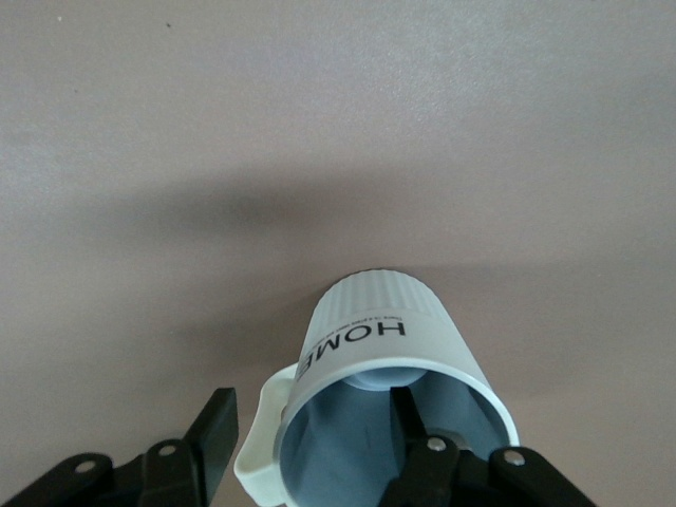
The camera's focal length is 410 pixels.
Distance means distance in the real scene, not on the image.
The vector from the spot at pixel 651,100 to the spot at pixel 564,350 has a length of 130mm.
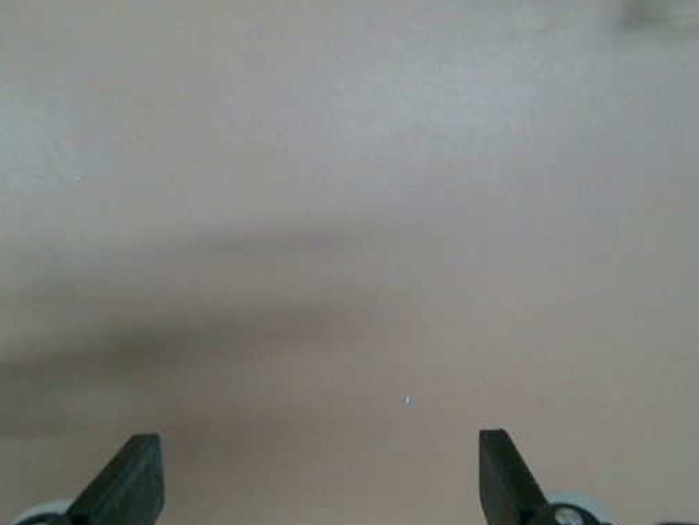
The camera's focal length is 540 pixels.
The vector from the spot at pixel 540,397 to the spot at pixel 372,521 has a length of 255mm.
